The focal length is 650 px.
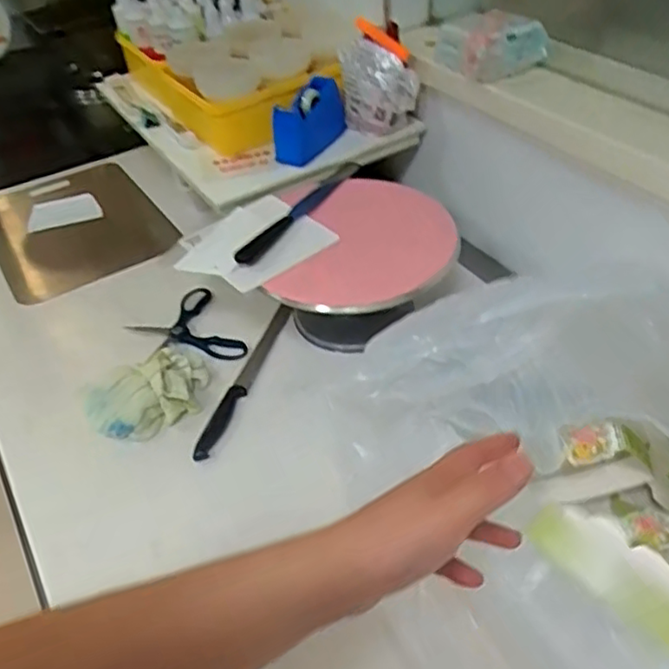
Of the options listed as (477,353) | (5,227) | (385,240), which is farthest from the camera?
(5,227)

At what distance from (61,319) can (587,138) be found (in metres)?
0.846

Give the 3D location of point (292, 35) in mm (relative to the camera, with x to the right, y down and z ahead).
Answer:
(-74, -523, 1146)

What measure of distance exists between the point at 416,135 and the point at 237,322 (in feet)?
1.468

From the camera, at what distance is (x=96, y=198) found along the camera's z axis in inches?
50.28

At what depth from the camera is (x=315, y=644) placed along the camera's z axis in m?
0.600

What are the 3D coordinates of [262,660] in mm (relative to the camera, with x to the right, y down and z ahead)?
(-38, 172, 344)

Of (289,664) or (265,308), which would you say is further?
(265,308)

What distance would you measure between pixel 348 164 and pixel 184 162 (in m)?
0.297

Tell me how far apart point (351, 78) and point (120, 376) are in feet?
1.929

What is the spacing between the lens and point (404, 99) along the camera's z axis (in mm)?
1009

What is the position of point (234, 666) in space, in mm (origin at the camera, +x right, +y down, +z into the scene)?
(-51, 170, 335)

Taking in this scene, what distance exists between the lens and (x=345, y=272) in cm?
85.5

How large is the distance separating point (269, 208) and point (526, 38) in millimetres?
422

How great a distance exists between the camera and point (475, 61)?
0.898m

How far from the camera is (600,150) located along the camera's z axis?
100.5cm

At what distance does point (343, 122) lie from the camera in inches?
41.64

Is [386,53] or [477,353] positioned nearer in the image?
[477,353]

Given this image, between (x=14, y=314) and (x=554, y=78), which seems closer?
(x=554, y=78)

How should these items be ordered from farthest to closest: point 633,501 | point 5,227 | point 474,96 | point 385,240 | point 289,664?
point 5,227
point 474,96
point 385,240
point 633,501
point 289,664

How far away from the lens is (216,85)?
104.7cm

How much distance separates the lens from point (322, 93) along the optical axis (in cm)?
101.1

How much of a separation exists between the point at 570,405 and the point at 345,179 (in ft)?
1.690
